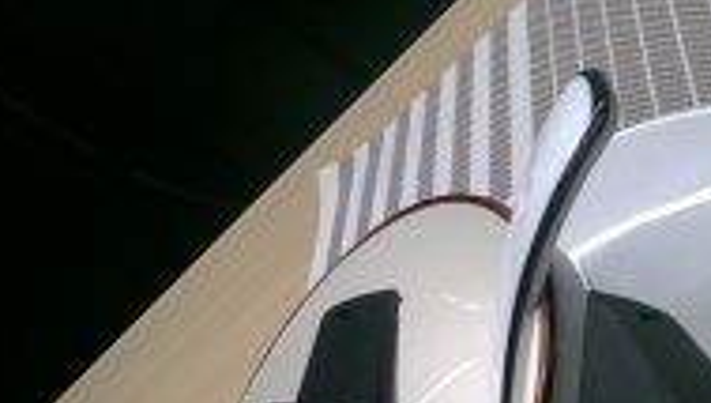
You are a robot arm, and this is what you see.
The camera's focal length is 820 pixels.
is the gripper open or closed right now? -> open, fingers apart
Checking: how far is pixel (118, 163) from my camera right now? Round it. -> around 1.64 m
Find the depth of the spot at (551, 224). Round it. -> around 0.10 m
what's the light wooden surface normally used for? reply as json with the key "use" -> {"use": "putting things on, like a table or desk"}
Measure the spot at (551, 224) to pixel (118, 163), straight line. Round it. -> around 1.62 m
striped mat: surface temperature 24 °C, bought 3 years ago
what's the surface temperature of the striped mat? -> 24 °c
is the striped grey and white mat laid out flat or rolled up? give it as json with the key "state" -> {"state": "laid out flat"}
